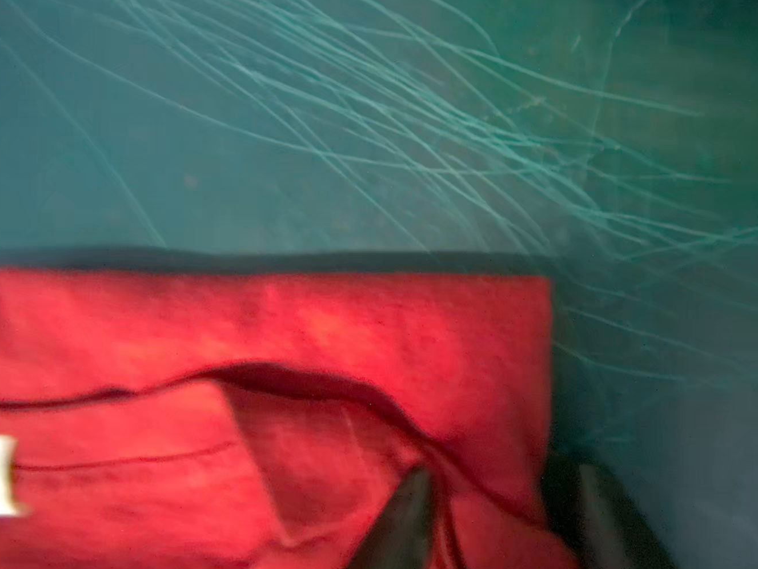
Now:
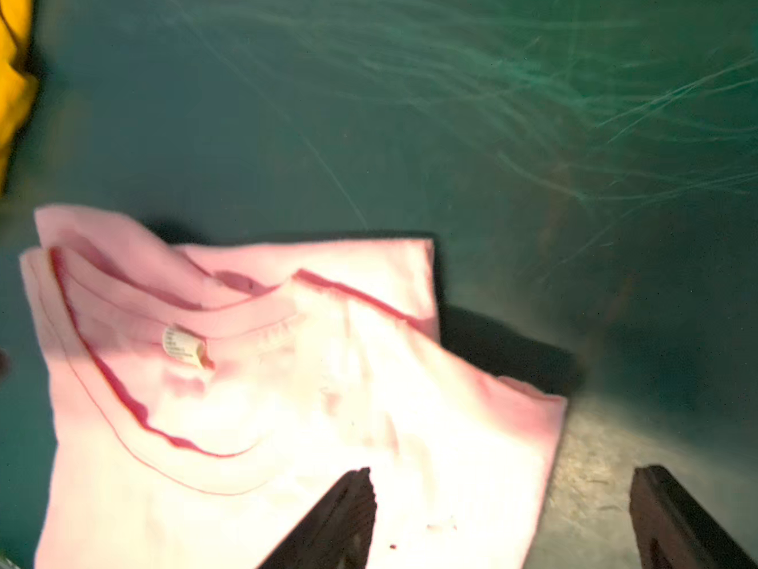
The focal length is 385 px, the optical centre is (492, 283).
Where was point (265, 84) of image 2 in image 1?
[40, 54]
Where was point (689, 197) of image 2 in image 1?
[743, 391]
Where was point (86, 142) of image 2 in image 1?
out of view
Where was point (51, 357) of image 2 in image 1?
out of view
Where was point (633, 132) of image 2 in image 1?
[674, 280]
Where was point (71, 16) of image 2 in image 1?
out of view
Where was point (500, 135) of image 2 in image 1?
[466, 241]
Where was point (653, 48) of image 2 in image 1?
[714, 159]
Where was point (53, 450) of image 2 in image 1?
out of view
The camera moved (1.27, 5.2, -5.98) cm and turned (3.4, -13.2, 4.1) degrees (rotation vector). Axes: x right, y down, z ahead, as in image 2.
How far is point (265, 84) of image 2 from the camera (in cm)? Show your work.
Same point in image 1: (40, 54)
Lens distortion: small, but non-square pixels can throw off triangulation
Estimated depth ≈ 20.5 cm
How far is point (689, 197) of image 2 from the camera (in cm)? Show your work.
Same point in image 1: (743, 391)
Lens distortion: small
Without the rotation = (743, 391) rotated by (-3.4, 13.2, -4.1) degrees = (913, 416)
Shift in x = 913 - 689 = 224 px
Pixels from centre = 913 - 492 = 421 px
Depth = (focal length * move right - pixels from centre * move ahead) / shift = (385 * 1.27 - 421 * (-5.98)) / 224 = (488.95 - (-2517.58)) / 224 = 3006.53 / 224 = 13.4 cm
